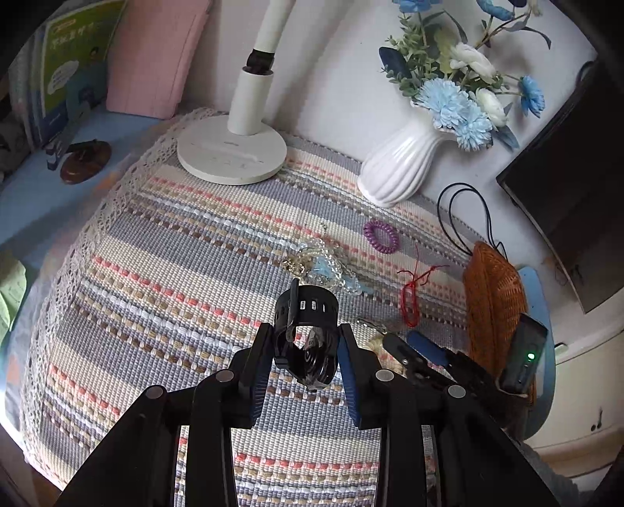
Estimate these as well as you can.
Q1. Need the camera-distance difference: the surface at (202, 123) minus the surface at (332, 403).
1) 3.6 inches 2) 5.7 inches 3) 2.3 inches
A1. 1

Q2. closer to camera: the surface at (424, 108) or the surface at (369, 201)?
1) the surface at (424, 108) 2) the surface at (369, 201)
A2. 1

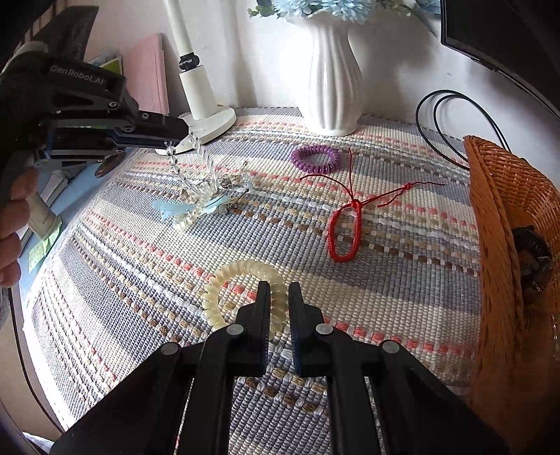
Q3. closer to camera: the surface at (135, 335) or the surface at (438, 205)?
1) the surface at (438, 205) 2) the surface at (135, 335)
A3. 2

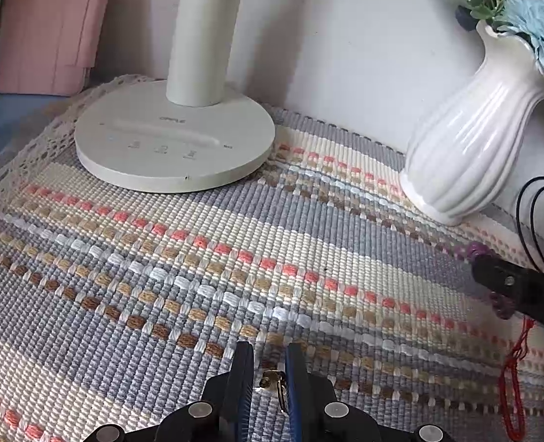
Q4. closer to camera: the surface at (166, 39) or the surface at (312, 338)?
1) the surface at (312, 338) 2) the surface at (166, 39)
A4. 1

